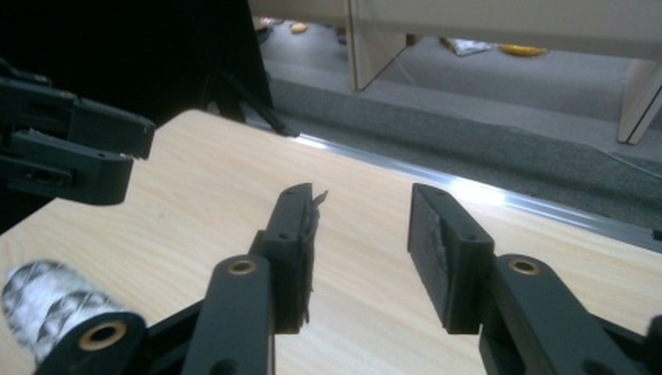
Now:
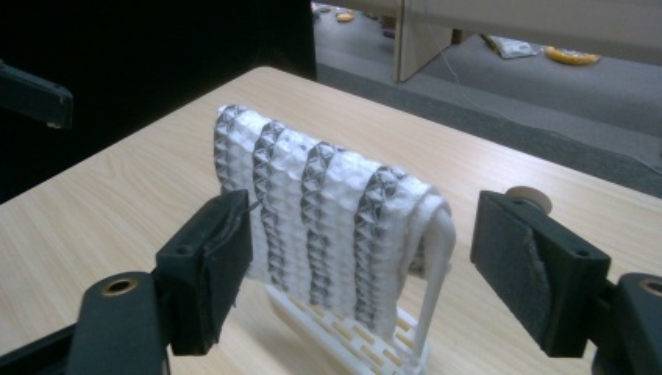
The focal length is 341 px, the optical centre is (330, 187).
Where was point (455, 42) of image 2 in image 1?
[410, 44]
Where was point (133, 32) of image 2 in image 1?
[59, 76]
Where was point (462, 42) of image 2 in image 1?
[417, 43]
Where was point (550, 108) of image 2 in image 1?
[508, 103]
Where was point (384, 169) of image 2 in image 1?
out of view
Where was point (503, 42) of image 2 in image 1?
[456, 40]
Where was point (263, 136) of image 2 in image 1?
[52, 323]
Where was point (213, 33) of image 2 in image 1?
[153, 65]
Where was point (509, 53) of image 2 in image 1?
[464, 50]
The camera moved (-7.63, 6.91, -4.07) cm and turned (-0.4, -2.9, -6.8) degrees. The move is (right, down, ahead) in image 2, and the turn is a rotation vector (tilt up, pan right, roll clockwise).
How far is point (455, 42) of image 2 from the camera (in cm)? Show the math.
Same point in image 1: (410, 44)
Lens distortion: small
With the camera's turn undone = (410, 44) rotated by (0.4, 2.9, 6.8) degrees = (446, 51)
Shift in x = 446 - 455 = -9 px, too small to triangulate
Estimated depth ≈ 209.9 cm
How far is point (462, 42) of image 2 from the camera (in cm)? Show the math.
Same point in image 1: (417, 43)
Lens distortion: small
With the camera's turn undone = (417, 43) rotated by (0.4, 2.9, 6.8) degrees = (453, 50)
Shift in x = 453 - 462 = -9 px, too small to triangulate
Estimated depth ≈ 210.6 cm
